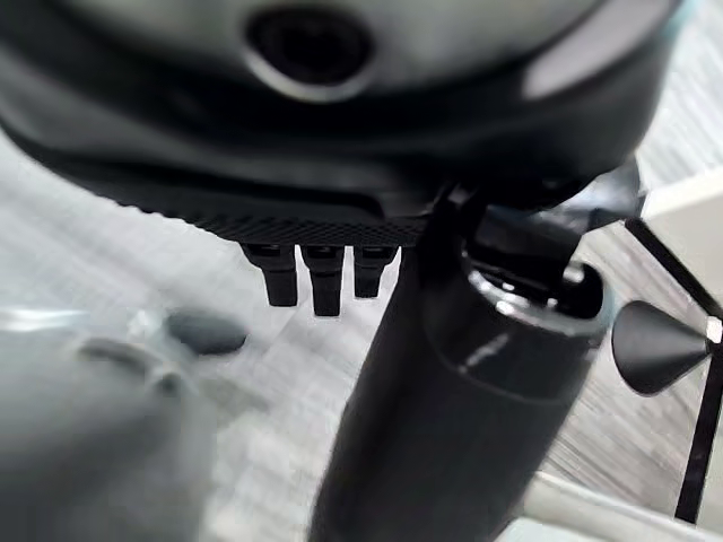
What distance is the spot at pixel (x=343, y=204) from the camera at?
6.5 centimeters
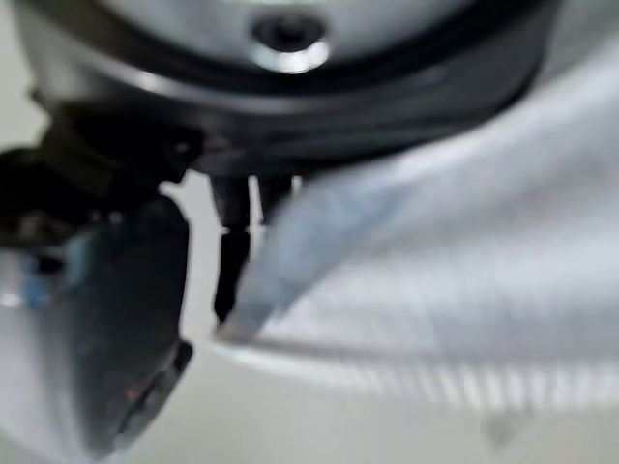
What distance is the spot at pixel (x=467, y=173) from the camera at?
10.1 centimeters
